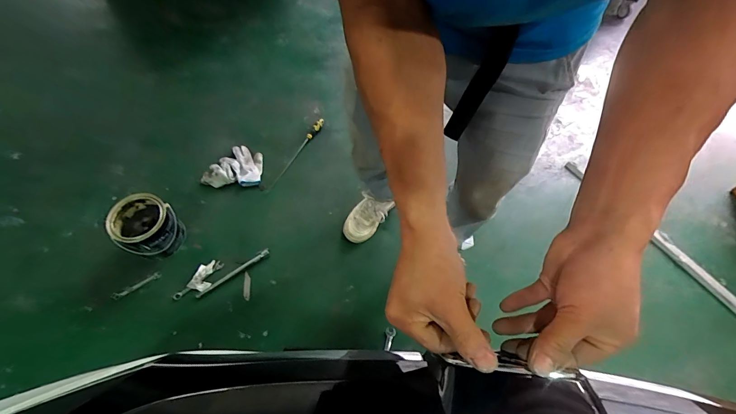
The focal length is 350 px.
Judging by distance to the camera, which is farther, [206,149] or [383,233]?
[206,149]

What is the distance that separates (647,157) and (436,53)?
201mm

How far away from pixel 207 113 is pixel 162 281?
2.128 feet

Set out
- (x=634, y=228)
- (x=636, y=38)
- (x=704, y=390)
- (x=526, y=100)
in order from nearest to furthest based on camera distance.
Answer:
(x=634, y=228) < (x=636, y=38) < (x=526, y=100) < (x=704, y=390)

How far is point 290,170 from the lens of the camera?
1336mm

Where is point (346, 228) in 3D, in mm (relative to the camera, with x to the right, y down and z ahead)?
(-72, 70, 1187)

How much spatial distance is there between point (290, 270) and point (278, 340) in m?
0.216

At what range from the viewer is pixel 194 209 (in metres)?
1.196

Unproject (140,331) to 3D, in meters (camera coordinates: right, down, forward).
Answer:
(-0.703, 0.386, 1.093)

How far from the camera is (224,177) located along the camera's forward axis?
50.22 inches

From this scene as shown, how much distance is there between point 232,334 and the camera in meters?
1.035

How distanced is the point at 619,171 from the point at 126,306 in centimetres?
121.2

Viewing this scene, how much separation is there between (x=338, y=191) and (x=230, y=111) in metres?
0.515

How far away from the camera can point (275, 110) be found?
1492mm

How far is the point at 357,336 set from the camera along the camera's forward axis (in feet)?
3.468

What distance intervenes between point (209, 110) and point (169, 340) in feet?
2.736

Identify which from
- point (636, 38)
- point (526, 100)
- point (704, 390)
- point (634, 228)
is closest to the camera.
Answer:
point (634, 228)

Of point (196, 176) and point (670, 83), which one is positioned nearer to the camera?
point (670, 83)

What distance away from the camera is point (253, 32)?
165.1cm

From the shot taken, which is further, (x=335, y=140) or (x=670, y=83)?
(x=335, y=140)

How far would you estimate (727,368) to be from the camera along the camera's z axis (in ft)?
3.646

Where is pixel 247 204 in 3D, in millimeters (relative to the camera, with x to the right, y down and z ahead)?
(-417, -7, 1230)

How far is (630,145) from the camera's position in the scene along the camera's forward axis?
0.287 metres
